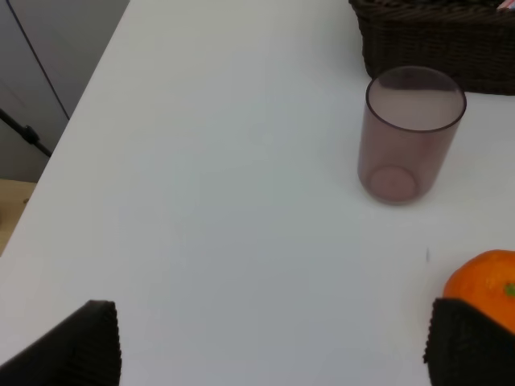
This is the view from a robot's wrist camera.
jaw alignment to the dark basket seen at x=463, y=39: right by 0.156 metres; up by 0.037 metres
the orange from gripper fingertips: 0.208 metres
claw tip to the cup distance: 0.282 metres
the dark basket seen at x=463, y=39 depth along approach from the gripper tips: 0.300 metres
